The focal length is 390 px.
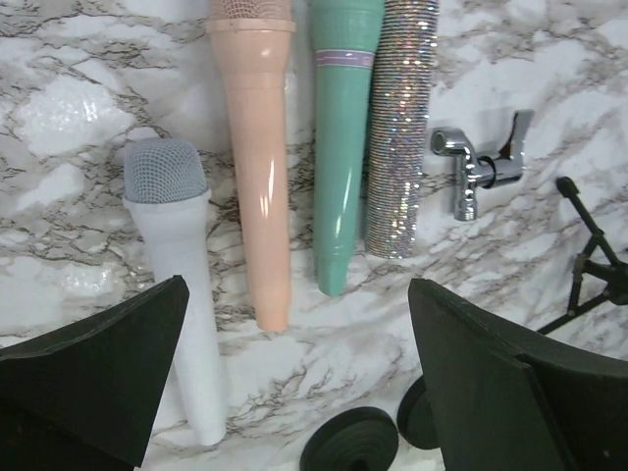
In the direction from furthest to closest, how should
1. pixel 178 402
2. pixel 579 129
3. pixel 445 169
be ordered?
pixel 579 129
pixel 445 169
pixel 178 402

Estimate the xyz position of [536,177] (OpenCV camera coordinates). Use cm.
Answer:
(21.6, -6.2, 37.6)

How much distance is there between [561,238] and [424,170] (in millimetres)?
213

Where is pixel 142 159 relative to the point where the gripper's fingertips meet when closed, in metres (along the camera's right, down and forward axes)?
(-0.087, -0.062, 0.056)

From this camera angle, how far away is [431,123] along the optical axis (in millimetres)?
311

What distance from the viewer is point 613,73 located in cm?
36.9

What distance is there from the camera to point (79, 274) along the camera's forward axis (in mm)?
249

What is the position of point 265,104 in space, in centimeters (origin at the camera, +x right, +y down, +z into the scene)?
(-3.0, -7.9, 22.3)

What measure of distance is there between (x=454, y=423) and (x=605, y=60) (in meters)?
0.41

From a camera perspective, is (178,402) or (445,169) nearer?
(178,402)

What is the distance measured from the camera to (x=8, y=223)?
22.5 cm

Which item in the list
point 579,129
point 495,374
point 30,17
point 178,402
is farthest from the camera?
point 579,129

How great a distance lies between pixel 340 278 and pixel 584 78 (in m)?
0.30

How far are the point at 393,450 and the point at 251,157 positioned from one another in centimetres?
35.0

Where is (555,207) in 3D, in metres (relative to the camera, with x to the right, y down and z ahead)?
(0.252, -0.034, 0.402)

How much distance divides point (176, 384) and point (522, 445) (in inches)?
11.22

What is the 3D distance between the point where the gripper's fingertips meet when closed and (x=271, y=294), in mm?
132

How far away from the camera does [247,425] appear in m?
0.34

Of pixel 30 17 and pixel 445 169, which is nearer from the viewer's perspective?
pixel 30 17

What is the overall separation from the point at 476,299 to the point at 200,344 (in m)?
0.28

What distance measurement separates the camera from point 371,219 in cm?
29.4

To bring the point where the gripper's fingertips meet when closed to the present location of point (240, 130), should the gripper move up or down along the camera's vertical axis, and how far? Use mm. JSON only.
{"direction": "up", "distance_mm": 85}

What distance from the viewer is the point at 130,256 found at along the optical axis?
0.845 feet

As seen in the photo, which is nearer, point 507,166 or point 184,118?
point 184,118

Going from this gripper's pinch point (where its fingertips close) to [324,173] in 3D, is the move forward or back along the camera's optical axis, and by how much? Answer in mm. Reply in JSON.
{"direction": "forward", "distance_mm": 114}

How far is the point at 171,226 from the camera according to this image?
21.8 cm

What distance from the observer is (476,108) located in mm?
322
